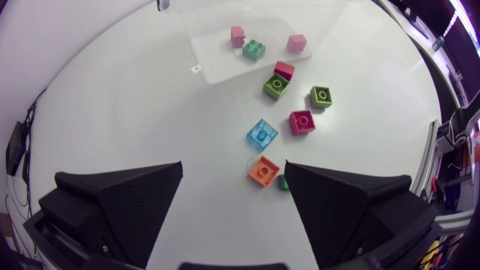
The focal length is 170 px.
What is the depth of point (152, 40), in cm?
33.4
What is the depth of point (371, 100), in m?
0.274
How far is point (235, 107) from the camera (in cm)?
26.9
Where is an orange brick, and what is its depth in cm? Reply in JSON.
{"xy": [263, 170], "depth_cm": 22.0}
